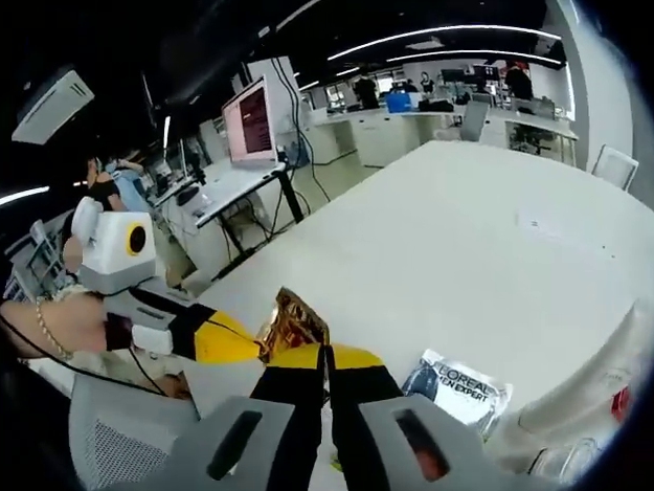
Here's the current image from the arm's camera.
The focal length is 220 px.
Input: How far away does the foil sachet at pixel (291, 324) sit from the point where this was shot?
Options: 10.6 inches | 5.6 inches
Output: 5.6 inches
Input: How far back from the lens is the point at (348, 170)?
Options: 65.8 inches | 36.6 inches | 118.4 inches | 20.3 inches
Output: 118.4 inches
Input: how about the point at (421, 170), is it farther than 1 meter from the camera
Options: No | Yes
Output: No
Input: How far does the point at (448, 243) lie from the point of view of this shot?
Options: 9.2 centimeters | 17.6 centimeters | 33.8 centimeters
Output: 33.8 centimeters
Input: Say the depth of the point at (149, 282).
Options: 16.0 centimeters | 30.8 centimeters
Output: 16.0 centimeters
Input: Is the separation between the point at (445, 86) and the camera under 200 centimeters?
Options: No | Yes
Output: No
